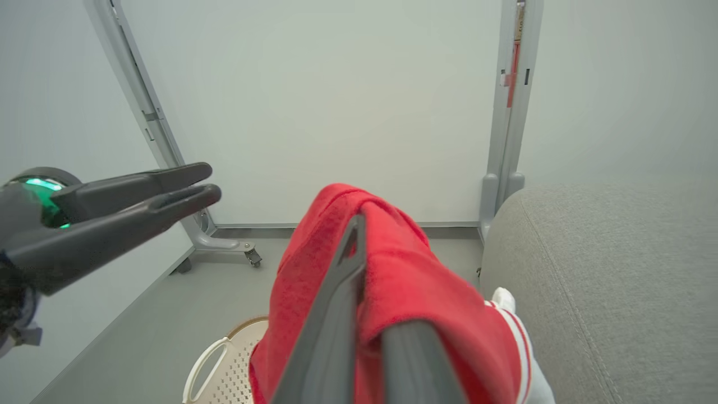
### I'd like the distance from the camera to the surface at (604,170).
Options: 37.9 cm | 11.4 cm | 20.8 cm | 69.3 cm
69.3 cm

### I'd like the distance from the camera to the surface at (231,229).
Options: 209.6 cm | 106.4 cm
106.4 cm

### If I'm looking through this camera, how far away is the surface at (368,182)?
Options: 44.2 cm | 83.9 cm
83.9 cm

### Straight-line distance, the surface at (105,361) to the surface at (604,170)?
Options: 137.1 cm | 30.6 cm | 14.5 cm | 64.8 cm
137.1 cm

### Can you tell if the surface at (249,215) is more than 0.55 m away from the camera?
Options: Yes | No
Yes

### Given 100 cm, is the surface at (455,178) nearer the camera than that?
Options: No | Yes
Yes

